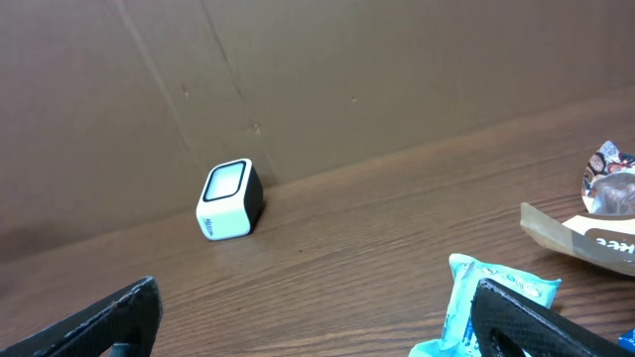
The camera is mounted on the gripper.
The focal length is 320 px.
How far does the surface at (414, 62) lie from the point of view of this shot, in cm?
About 55.2 centimeters
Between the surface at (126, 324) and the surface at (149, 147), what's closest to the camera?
The surface at (126, 324)
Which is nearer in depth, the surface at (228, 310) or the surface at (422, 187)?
The surface at (228, 310)
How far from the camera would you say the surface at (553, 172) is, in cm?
About 40.6 centimeters
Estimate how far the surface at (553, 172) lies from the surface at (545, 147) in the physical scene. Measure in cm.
About 7.3 centimeters
